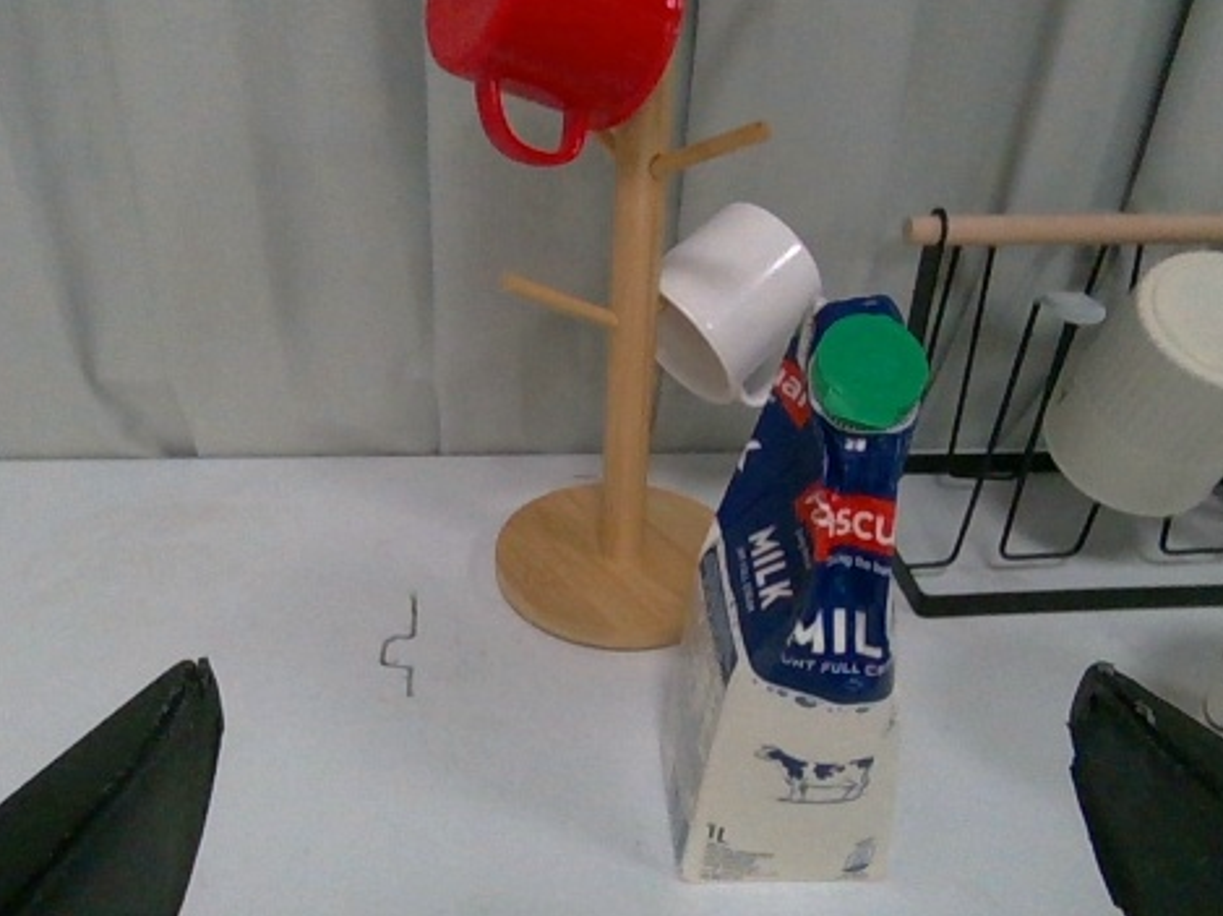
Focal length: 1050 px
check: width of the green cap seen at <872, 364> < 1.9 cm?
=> No.
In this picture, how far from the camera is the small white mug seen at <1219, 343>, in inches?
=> Roughly 16.1 in from the viewpoint.
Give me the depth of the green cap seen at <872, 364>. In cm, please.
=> Depth: 27.3 cm.
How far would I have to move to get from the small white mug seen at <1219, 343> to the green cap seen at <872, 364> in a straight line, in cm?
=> Roughly 22.9 cm.
